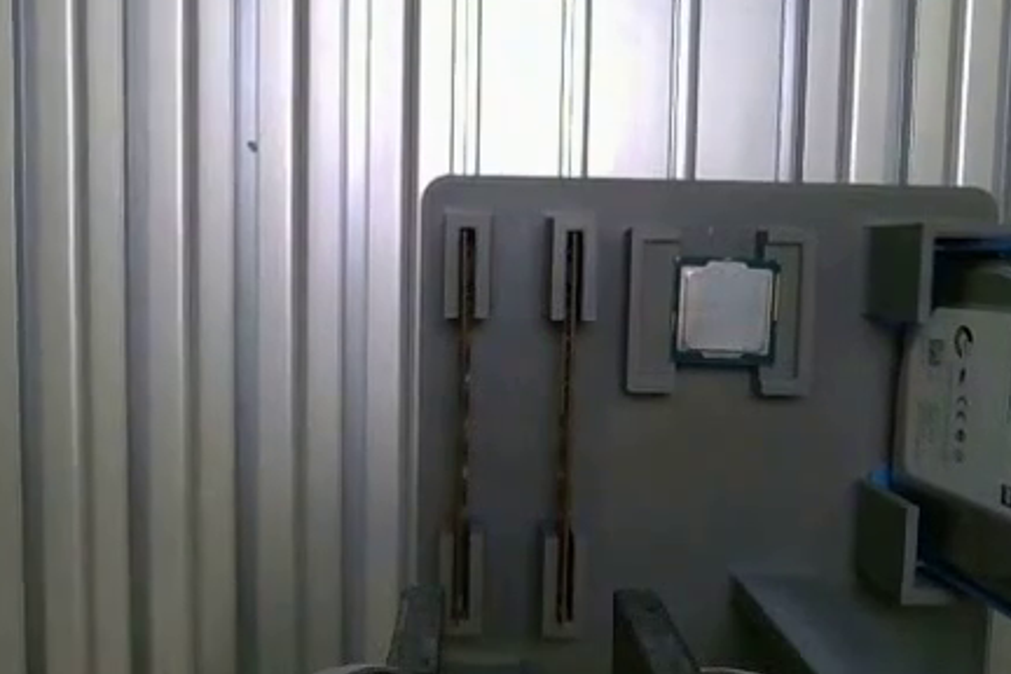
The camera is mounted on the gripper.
**Question:** To centre the square silver chip at [728, 310] by extending the frame, which side should I extend, left or right?
(1) right
(2) left
**Answer:** 1

**Question:** If the grey holder at [698, 532] must leave the photo by the nearest side, which way does it travel, right or left?
(1) left
(2) right
**Answer:** 2

